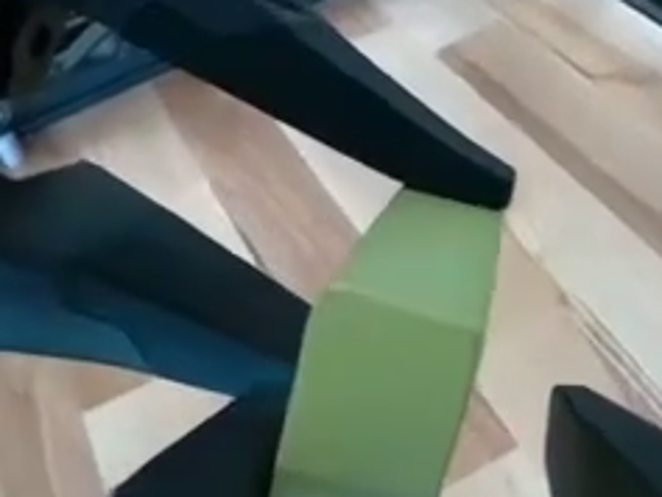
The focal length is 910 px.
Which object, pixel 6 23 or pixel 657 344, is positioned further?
pixel 657 344

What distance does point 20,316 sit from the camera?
13.0 cm

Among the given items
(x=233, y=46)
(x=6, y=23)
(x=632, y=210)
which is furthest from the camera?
(x=632, y=210)

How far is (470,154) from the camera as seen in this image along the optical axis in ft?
0.410

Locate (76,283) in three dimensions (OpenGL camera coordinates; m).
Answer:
(-0.036, -0.005, -0.130)

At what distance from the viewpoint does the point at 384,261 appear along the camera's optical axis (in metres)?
0.102

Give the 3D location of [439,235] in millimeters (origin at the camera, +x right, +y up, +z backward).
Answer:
(14, 2, -114)

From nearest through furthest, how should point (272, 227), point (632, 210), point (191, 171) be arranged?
point (632, 210)
point (272, 227)
point (191, 171)

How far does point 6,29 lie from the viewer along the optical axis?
0.142 meters

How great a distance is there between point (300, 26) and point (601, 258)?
0.246 m

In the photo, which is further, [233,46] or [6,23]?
[6,23]

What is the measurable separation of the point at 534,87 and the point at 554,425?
336 mm

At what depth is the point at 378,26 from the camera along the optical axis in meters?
0.485

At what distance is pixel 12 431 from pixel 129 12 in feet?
0.879

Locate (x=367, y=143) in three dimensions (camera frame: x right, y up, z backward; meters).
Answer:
(0.005, 0.014, -0.124)

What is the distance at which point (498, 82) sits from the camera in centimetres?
42.8

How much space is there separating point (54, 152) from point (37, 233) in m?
0.359

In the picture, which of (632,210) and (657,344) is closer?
(657,344)

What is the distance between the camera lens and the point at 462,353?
8.9cm

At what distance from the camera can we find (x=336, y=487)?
0.090 m

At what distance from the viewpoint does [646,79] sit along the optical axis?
403 mm

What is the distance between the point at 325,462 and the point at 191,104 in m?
0.402
